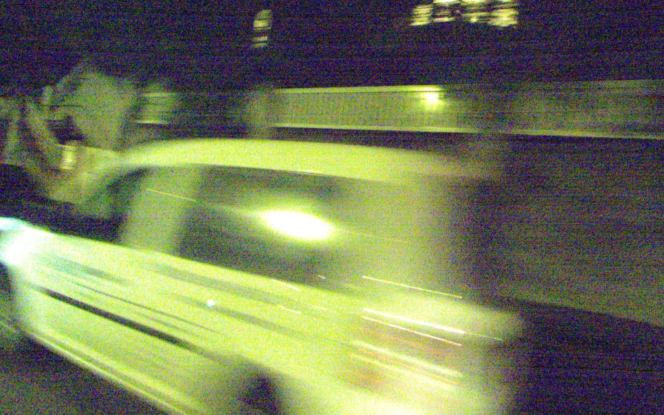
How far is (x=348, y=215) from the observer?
6.85ft

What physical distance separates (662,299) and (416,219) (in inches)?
159

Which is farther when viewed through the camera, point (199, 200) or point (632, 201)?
point (632, 201)

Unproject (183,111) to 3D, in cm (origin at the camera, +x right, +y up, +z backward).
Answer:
(-252, 157, -787)

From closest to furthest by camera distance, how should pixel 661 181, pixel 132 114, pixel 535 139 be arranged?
pixel 661 181 → pixel 535 139 → pixel 132 114

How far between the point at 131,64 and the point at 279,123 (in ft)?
11.2

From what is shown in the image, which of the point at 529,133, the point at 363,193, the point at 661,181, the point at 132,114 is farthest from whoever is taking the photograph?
the point at 132,114

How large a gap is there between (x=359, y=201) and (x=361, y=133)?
5058mm

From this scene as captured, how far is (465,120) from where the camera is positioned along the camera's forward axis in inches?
244

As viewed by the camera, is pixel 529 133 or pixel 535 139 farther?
pixel 535 139

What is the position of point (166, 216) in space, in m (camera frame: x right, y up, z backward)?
(-0.97, -0.05, -2.74)

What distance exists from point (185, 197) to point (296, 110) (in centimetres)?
520

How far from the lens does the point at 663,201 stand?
453cm

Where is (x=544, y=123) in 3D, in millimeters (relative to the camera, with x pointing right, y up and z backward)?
(2605, 989, -5409)

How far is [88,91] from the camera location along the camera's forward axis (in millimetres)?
14524

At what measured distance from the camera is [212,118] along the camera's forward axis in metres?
8.79

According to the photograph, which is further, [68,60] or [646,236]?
[68,60]

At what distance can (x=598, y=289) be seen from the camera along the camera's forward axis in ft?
15.9

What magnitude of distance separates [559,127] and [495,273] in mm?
3691

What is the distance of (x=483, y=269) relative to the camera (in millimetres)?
2307

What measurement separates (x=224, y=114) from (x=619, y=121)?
632 cm

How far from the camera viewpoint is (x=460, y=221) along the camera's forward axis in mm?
2194

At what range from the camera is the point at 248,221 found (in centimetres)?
235
